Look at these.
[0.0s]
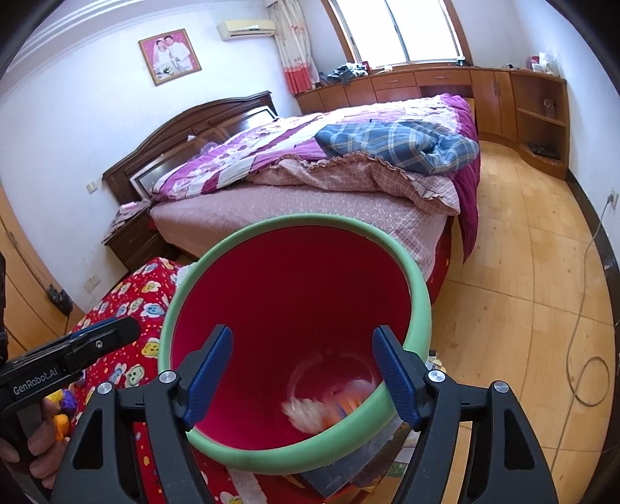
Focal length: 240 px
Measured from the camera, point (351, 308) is 27.6 cm away.
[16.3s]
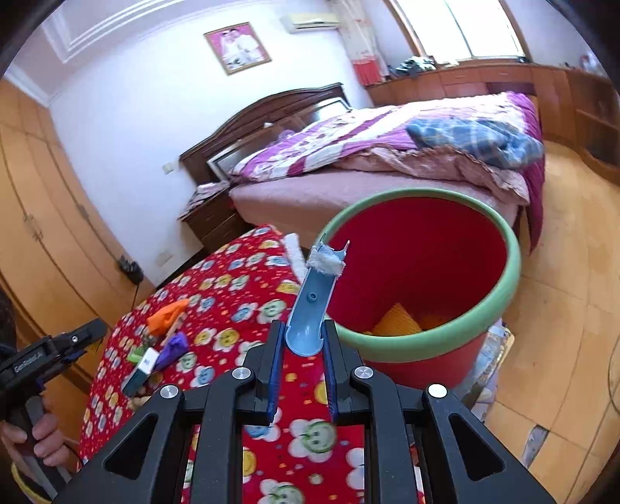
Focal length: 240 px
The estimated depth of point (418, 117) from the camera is 106.9 cm.
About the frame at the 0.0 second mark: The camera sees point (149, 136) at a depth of 161.1 cm.
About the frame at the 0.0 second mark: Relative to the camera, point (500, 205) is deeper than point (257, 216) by 29.7 cm.
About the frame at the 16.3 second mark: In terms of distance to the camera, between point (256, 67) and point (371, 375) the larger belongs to point (256, 67).
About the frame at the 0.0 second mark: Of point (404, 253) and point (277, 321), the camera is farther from point (277, 321).
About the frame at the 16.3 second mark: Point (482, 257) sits 24.8 cm from the camera.
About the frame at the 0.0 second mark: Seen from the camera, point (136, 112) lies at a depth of 144.3 cm.
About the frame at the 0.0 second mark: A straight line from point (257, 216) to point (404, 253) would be 56.3 cm long.
